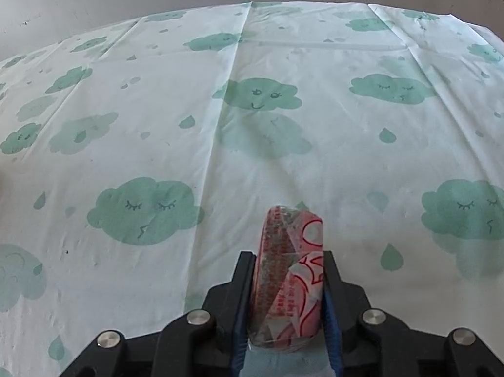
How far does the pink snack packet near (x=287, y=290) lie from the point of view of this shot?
~9.1 cm

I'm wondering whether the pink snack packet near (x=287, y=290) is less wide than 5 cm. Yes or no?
Yes

